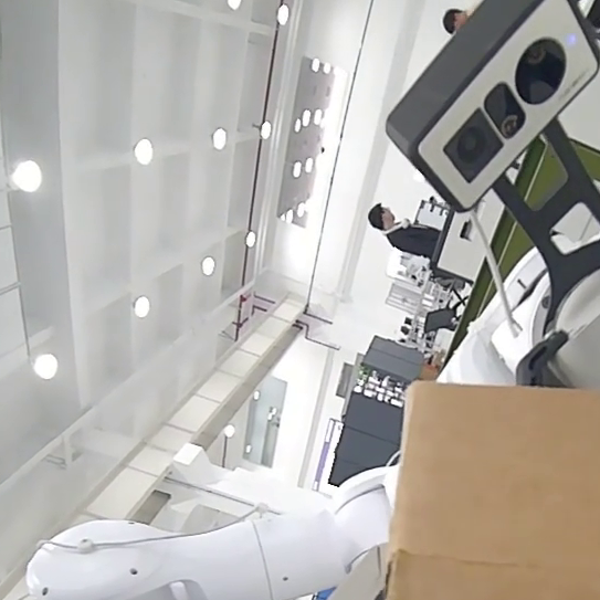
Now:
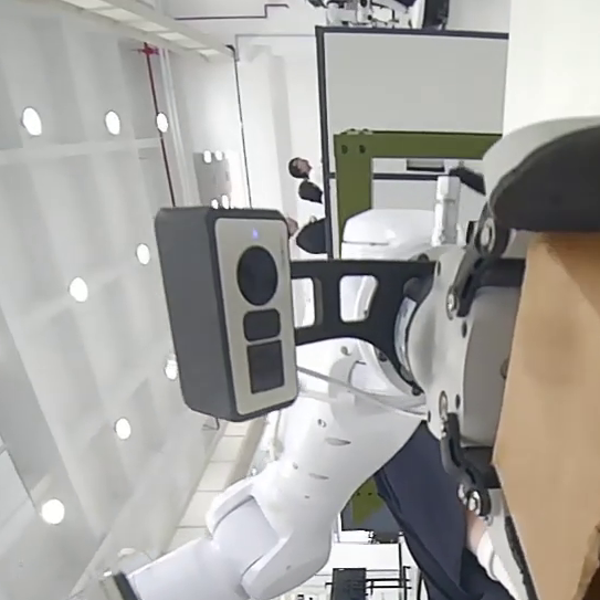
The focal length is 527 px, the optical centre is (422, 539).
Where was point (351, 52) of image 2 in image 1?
hidden
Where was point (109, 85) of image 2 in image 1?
out of view
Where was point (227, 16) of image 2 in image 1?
out of view
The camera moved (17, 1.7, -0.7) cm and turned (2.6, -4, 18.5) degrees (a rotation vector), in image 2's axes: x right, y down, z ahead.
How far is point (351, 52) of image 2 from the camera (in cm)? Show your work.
In image 1: hidden, so can't triangulate
Depth ≈ 127.2 cm
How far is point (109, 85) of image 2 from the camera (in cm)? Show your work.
In image 1: out of view, so can't triangulate
Depth ≈ 571.4 cm
